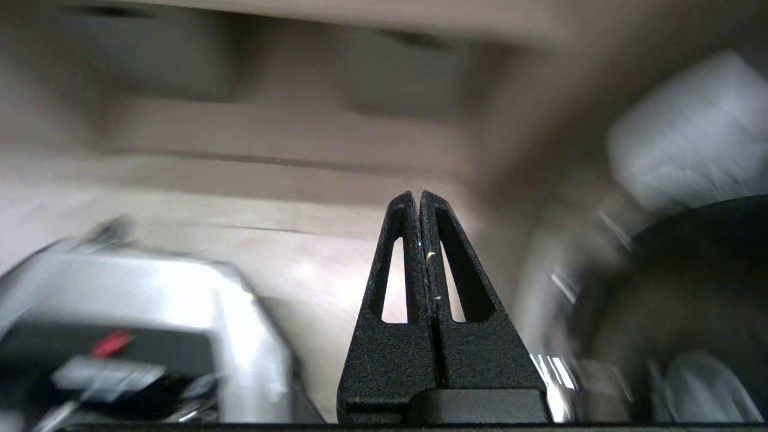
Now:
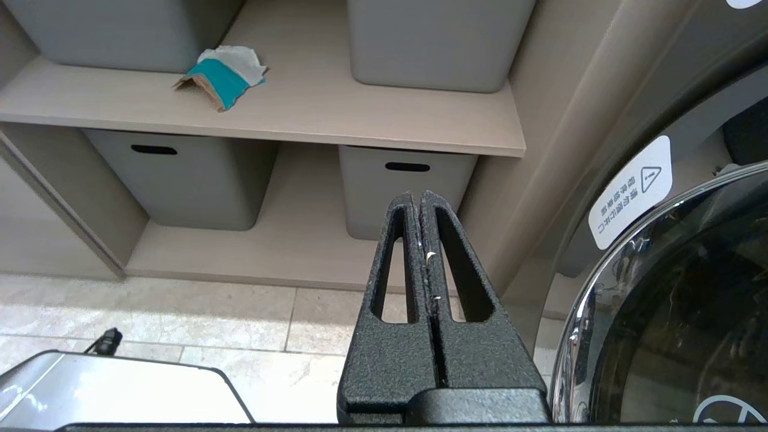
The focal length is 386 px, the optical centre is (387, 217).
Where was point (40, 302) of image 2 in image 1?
[33, 179]
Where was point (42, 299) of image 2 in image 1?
[34, 176]
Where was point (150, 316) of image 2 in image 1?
[149, 195]
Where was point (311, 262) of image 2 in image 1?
[309, 140]
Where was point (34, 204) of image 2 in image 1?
out of view
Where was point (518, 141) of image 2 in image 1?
[555, 19]
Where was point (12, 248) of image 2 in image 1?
out of view
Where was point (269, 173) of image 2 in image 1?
[255, 31]
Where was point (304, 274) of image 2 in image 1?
[302, 153]
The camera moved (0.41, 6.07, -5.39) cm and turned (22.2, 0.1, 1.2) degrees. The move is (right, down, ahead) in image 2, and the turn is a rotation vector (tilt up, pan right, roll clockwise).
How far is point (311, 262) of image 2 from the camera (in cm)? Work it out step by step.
Match in image 1: (309, 140)
Lens distortion: small
With the camera's turn undone = (309, 140) rotated by (-22.2, -0.1, -1.2) degrees = (308, 293)
Parallax in y = 293 − 262 = 31 px
Pixels from centre = 293 − 217 = 76 px
Depth = (focal length × move down − pixels from centre × move ahead) ÷ parallax = (386 × 6.07 − 76 × (-5.39)) ÷ 31 = (2343.02 − (-409.64)) ÷ 31 = 2752.66 ÷ 31 = 88.8 cm
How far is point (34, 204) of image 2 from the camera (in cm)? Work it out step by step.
Match in image 1: out of view, so can't triangulate
Depth ≈ 63.1 cm
